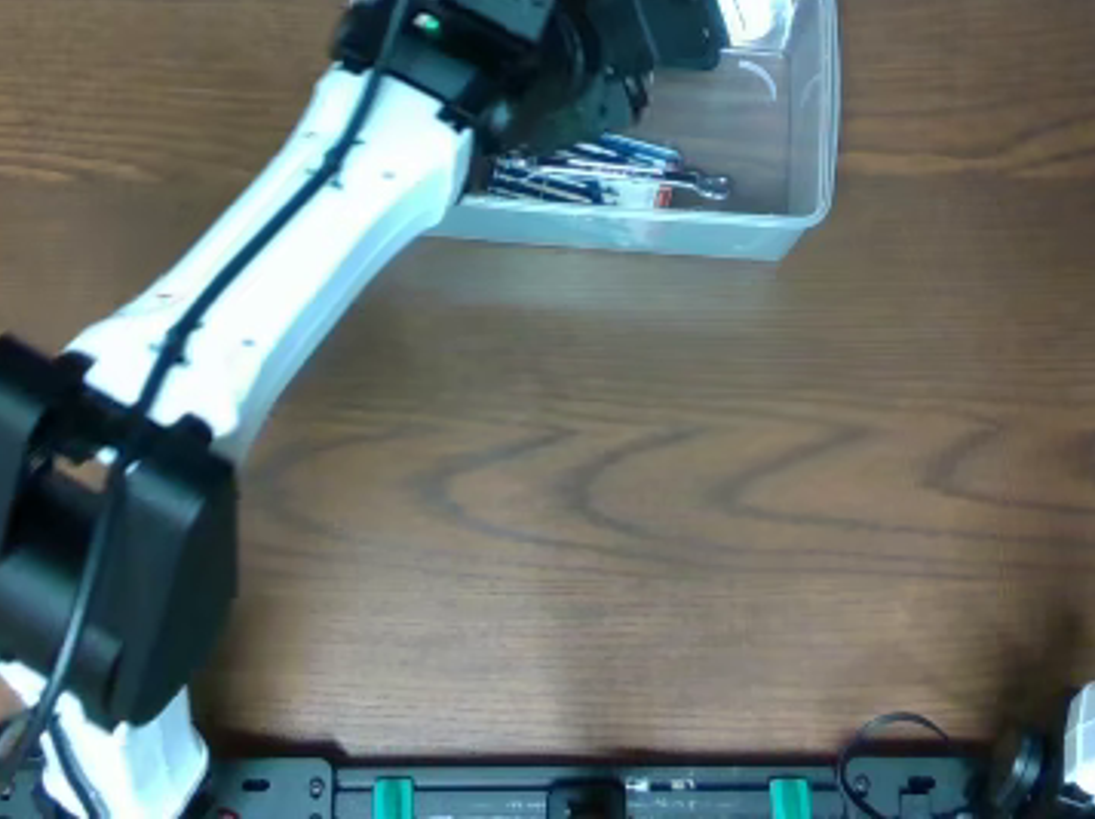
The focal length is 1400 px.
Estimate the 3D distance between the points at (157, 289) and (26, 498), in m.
0.087
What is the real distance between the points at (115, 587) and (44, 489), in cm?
6.4
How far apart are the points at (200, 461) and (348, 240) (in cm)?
10.7
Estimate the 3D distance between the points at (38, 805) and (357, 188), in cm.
36.5
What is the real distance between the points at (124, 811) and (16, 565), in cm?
20.2
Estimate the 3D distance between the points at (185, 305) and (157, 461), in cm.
6.2
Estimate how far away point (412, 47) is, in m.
0.565
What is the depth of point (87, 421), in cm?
47.2
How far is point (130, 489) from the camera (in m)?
0.433
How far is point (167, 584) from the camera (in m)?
0.439
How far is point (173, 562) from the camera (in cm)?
43.5
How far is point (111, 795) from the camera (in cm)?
59.8
